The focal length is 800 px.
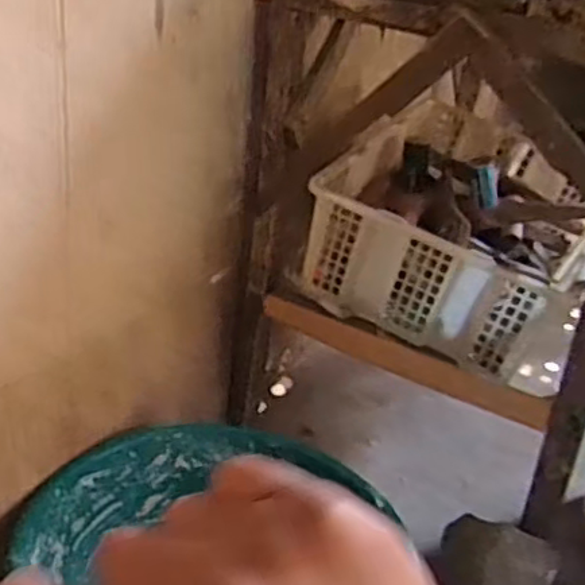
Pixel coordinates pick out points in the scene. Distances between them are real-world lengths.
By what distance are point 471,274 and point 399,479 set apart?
47.3 cm

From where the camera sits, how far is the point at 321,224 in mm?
1077

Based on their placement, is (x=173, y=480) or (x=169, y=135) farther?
(x=173, y=480)

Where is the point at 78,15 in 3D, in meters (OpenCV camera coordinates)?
(-0.209, -0.270, 0.771)

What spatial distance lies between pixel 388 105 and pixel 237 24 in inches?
8.80

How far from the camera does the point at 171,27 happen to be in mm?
906

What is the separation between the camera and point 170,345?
44.02 inches

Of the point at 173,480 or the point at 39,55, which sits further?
the point at 173,480

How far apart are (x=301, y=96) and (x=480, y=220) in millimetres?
358

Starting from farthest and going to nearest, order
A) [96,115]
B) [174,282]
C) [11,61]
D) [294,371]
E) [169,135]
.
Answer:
[294,371] > [174,282] > [169,135] > [96,115] > [11,61]

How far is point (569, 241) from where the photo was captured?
4.575 feet

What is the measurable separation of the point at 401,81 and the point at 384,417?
2.032 feet

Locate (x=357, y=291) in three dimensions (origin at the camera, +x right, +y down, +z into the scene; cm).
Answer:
(8.9, 0.0, 110.6)

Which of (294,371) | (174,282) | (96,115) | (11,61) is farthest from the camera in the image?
(294,371)

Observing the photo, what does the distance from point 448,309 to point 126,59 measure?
51.7 cm

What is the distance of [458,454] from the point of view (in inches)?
54.86

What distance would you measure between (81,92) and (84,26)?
2.51 inches

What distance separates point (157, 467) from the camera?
3.453ft

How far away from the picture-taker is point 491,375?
1084 millimetres

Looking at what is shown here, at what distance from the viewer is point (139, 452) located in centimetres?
103.2

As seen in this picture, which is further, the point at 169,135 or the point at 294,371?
the point at 294,371

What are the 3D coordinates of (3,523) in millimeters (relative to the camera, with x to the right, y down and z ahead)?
(-320, 256, 856)

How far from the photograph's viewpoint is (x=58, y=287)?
844 mm
